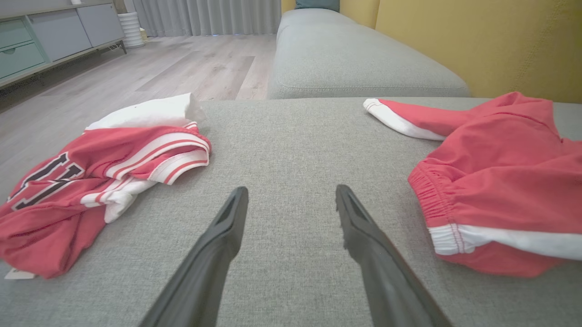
Q1. If I'm looking through this camera, how far away is the point at (400, 275)?
Options: 6.1 centimeters | 12.2 centimeters
A1. 6.1 centimeters

Q2. How far off is the point at (514, 299) from whoever took this picture?
Options: 14.2 centimeters | 27.8 centimeters
A2. 14.2 centimeters

Q3. Which has the lower depth value, the point at (365, 222) or the point at (433, 146)?
Options: the point at (433, 146) | the point at (365, 222)
A3. the point at (365, 222)

Q4. Range to the point at (122, 171)?
Options: 21.4 centimeters | 35.8 centimeters
A4. 21.4 centimeters

Q5. Please tell me whether the point at (248, 140) or the point at (68, 121) is farther from the camera.
Options: the point at (68, 121) | the point at (248, 140)
A5. the point at (68, 121)

Q6. How far from the point at (400, 275) is the point at (248, 140)?
Options: 25.1 centimeters | 44.1 centimeters
A6. 25.1 centimeters

